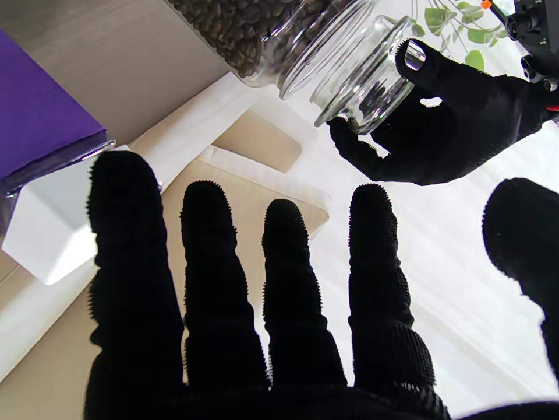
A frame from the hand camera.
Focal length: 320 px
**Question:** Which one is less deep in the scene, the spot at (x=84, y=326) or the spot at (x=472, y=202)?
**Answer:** Going with the spot at (x=84, y=326).

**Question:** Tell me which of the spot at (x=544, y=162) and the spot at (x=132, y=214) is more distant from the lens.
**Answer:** My answer is the spot at (x=544, y=162).

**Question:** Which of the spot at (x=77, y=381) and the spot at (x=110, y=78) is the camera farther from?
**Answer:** My answer is the spot at (x=77, y=381).

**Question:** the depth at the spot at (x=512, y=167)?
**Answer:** The depth is 0.649 meters.

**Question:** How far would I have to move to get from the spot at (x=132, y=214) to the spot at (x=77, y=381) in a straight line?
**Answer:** roughly 0.423 meters

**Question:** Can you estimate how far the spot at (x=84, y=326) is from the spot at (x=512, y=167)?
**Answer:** Around 0.801 meters.

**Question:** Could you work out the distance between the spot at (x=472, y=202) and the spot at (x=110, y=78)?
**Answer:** Roughly 0.608 meters.

